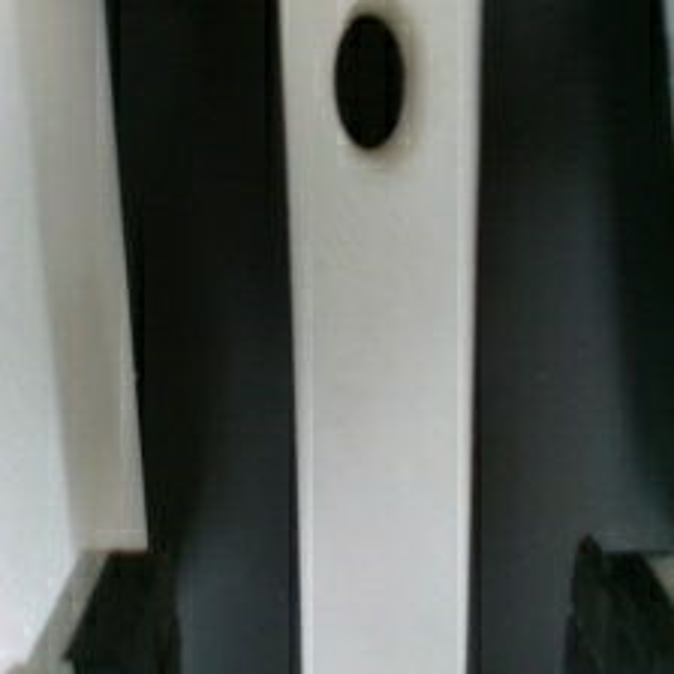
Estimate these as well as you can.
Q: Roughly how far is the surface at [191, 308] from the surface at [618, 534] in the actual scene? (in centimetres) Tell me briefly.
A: Roughly 11.1 cm in a straight line.
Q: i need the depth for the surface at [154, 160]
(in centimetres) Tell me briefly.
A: 10.7 cm from the camera.
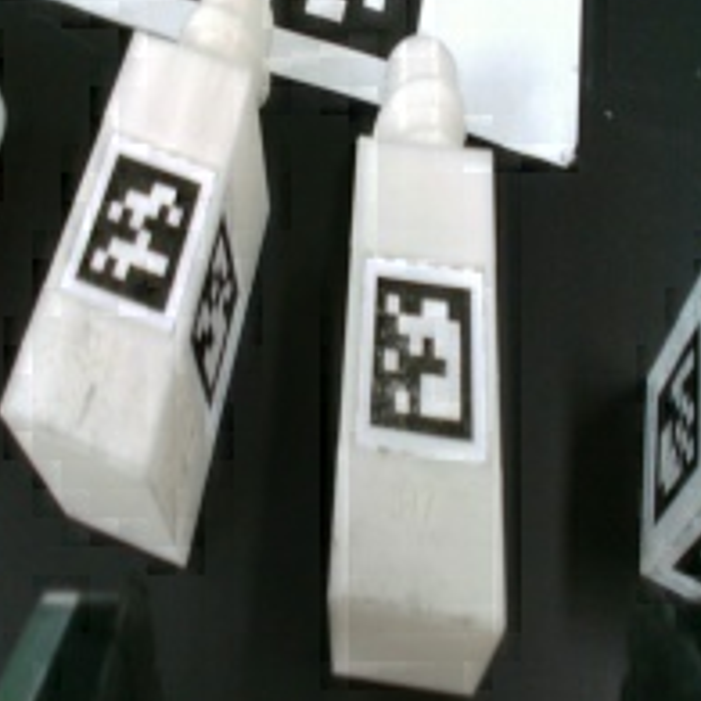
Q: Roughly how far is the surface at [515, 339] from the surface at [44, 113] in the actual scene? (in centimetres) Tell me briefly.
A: Roughly 14.0 cm in a straight line.
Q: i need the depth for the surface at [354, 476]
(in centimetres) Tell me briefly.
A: 10.4 cm from the camera.
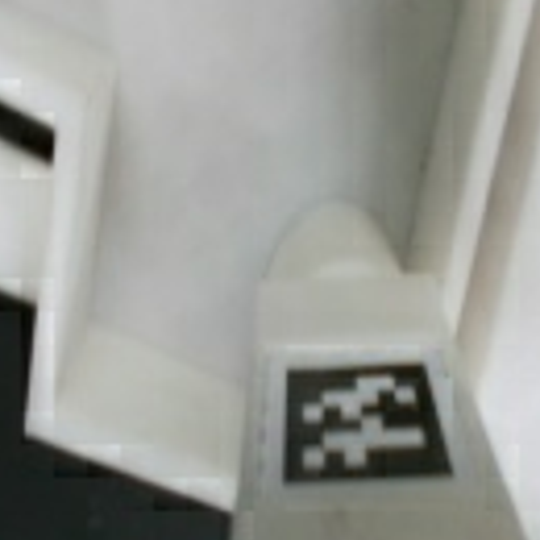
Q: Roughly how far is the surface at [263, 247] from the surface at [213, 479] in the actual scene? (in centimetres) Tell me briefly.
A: Roughly 3.3 cm in a straight line.
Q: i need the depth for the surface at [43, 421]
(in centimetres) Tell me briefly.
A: 11.6 cm from the camera.
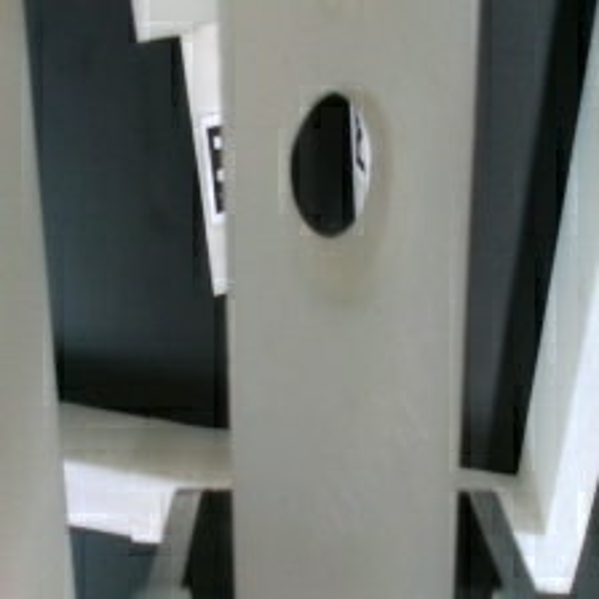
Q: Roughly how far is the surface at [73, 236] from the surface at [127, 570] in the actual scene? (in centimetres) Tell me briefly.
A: Roughly 11.3 cm in a straight line.
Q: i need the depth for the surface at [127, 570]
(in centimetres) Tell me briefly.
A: 24.6 cm from the camera.
